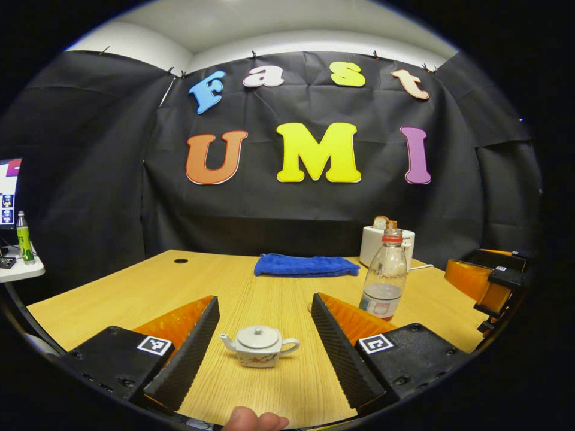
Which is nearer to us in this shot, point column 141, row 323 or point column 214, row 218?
point column 141, row 323
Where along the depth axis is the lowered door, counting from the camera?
not in view
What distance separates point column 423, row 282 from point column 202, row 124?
118.5 centimetres
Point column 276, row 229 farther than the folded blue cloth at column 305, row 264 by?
11.9 centimetres
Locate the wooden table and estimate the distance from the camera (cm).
column 137, row 293, 30.5 centimetres
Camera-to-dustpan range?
no dustpan in this image
